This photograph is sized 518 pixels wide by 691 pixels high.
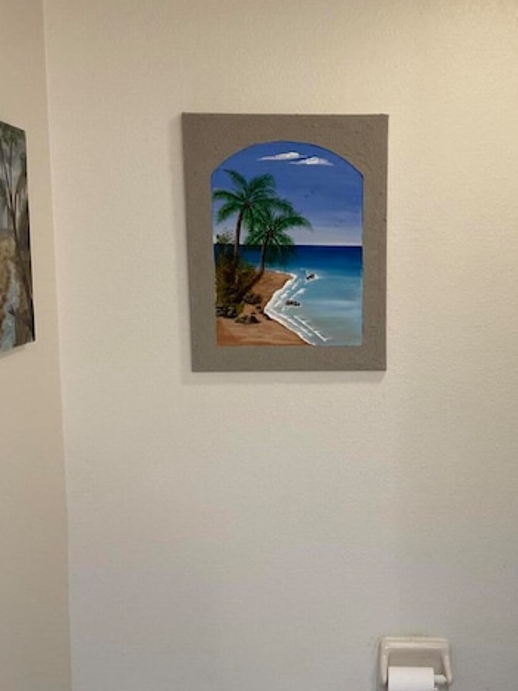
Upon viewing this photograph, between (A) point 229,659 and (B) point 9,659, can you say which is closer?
(B) point 9,659

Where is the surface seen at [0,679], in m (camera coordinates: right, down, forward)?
(-0.45, 0.58, 1.63)

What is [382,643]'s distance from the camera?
207 centimetres

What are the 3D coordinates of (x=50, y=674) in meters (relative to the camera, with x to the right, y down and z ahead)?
(-0.44, 0.69, 1.95)

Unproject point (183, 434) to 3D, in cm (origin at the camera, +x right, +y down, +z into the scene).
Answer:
(-16, 20, 207)

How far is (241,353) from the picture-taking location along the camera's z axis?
2.03 meters

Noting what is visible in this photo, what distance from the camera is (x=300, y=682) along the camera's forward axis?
6.88 ft

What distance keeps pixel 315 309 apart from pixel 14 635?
2.89 ft

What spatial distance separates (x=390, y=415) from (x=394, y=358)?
13 cm

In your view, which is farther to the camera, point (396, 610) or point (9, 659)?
point (396, 610)

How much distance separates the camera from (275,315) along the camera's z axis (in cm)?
202

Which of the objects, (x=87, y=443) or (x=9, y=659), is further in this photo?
(x=87, y=443)

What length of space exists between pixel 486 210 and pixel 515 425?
47 centimetres

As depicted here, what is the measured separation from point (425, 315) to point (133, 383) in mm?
647

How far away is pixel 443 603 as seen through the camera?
81.5 inches

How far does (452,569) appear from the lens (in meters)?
2.06

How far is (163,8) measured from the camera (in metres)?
1.99

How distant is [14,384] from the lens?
1.76 metres

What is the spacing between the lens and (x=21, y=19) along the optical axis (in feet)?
6.10

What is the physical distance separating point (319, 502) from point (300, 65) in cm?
92

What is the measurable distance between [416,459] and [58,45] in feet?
3.71
